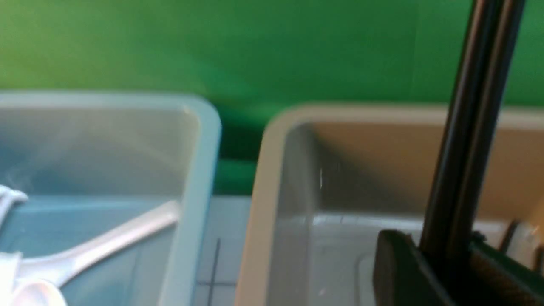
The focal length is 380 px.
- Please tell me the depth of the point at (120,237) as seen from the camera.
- roughly 25.9 centimeters
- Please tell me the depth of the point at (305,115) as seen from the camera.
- roughly 22.1 centimeters
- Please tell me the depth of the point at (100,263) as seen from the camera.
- roughly 25.7 centimeters
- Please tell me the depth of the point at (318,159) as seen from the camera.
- roughly 23.4 centimeters
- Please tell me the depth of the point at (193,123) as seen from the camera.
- roughly 22.7 centimeters
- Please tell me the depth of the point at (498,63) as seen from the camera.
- roughly 8.5 centimeters
